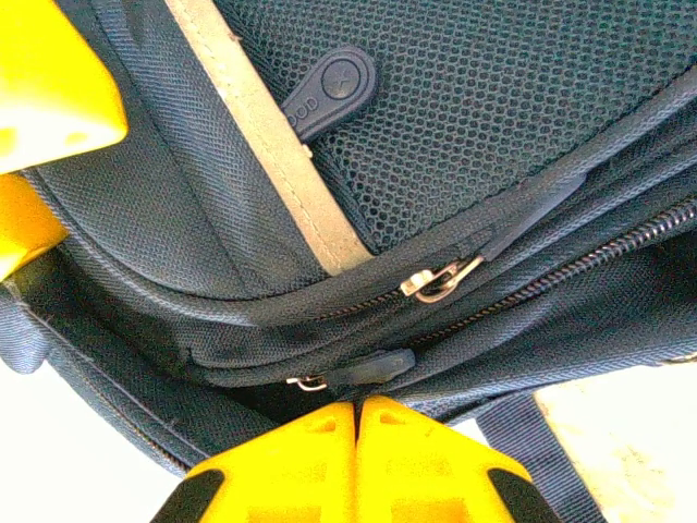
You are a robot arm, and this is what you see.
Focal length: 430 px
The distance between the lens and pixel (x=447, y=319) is 0.10 meters.
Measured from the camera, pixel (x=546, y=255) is 0.09 meters away.
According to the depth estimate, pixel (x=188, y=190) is 0.10 meters from the camera.
